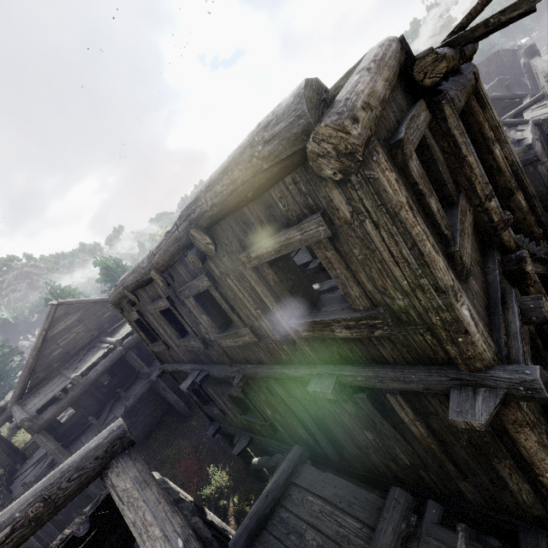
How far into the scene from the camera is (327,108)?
7.29 feet

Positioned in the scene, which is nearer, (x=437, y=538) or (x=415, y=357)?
(x=415, y=357)

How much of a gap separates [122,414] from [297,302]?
45.0ft

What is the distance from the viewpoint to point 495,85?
38250 mm

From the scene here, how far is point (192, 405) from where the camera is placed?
15953mm

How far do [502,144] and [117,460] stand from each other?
990cm

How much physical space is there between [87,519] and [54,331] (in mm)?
12545

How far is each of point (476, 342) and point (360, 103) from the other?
7.48ft

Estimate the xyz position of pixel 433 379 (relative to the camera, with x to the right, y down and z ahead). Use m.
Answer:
(1.64, 1.09, 2.82)

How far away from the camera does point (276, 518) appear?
4.80m

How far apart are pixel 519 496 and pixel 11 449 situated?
27.5m

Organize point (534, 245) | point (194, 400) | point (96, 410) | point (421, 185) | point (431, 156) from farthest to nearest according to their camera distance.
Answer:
point (96, 410)
point (194, 400)
point (534, 245)
point (431, 156)
point (421, 185)

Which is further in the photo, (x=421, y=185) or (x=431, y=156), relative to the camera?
(x=431, y=156)

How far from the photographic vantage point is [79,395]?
507 inches

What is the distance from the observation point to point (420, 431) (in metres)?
3.47

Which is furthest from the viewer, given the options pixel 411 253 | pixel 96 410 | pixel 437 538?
pixel 96 410

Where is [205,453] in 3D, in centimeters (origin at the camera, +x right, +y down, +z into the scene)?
(-323, 840, 1284)

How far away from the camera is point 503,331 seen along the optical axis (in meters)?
2.77

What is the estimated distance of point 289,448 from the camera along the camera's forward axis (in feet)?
22.4

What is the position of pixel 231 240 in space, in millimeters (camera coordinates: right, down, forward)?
(-540, -431, 3488)

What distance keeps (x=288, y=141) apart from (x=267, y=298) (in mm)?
2103

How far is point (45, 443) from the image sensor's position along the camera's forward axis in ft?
38.3

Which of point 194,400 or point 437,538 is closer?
point 437,538
